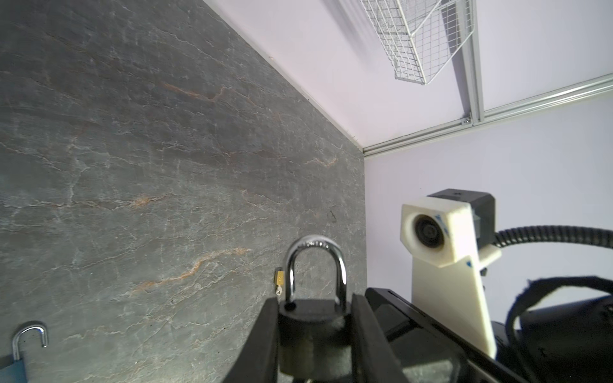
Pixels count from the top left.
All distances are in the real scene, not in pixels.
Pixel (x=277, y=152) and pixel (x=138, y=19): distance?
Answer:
roughly 29.3 centimetres
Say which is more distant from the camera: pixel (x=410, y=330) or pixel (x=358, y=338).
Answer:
pixel (x=410, y=330)
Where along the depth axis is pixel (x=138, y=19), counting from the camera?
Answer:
roughly 31.0 centimetres
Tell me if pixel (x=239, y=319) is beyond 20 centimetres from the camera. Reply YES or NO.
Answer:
YES
